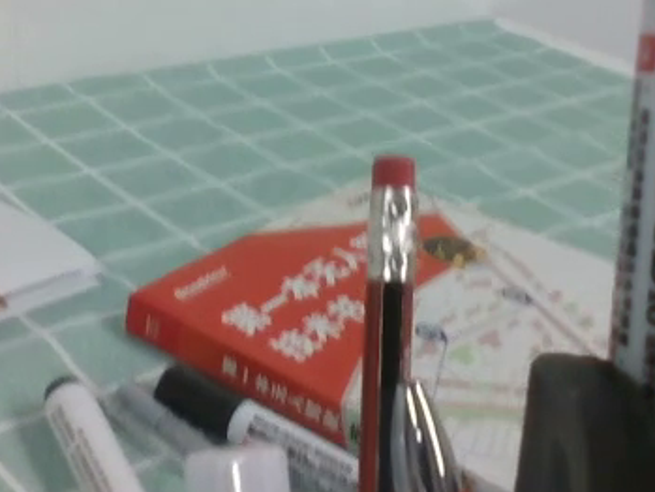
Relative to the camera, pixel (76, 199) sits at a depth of 499 millimeters.
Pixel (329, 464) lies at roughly 345 millimeters from the camera.
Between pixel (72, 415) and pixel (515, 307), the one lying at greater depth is pixel (515, 307).
